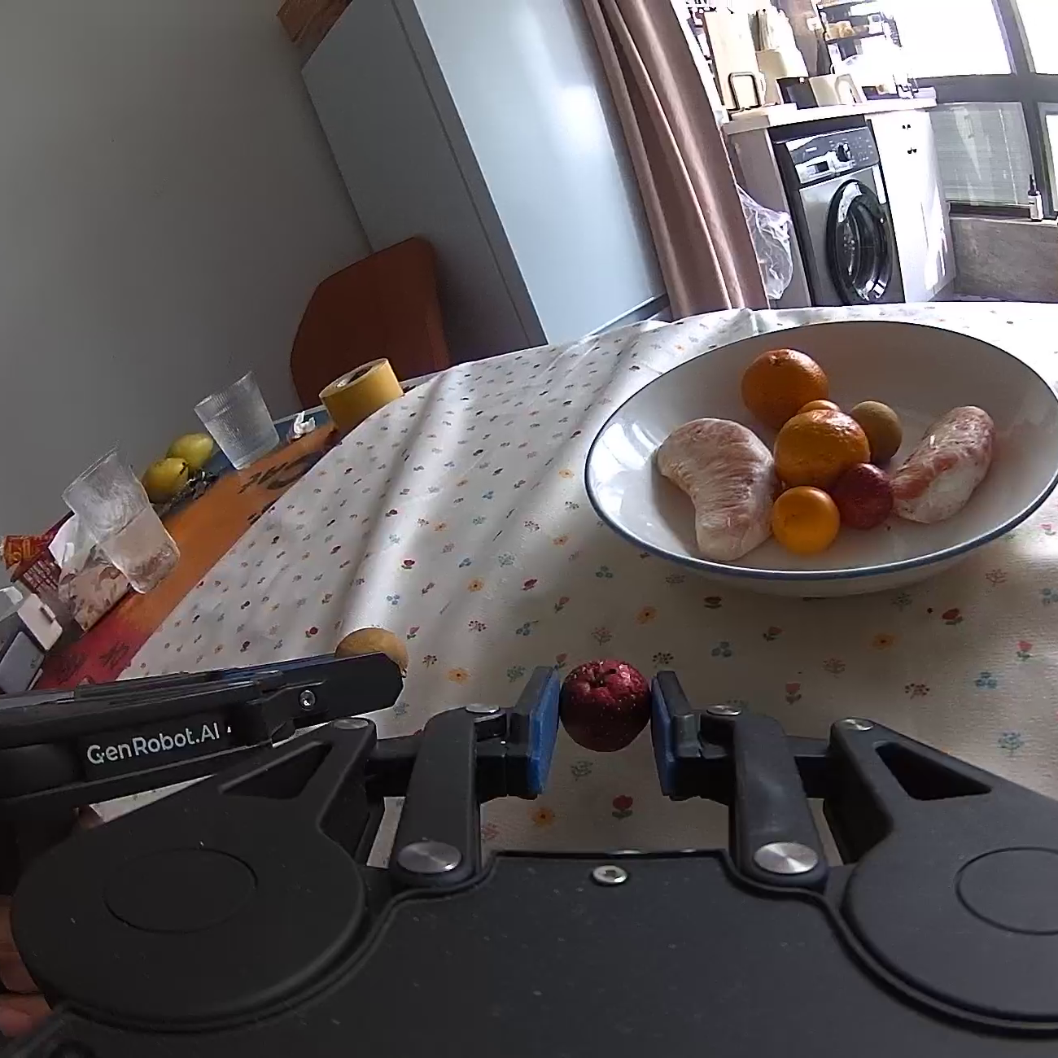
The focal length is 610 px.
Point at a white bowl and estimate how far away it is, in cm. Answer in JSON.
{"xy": [924, 373], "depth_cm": 26.5}
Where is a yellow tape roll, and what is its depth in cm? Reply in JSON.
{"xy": [368, 387], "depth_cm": 54.5}
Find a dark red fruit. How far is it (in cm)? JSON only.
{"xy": [602, 696], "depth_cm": 12.5}
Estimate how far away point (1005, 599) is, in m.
0.173
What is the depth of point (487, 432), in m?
0.434
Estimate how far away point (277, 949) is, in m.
0.038
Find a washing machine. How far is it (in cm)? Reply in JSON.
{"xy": [833, 181], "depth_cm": 143.7}
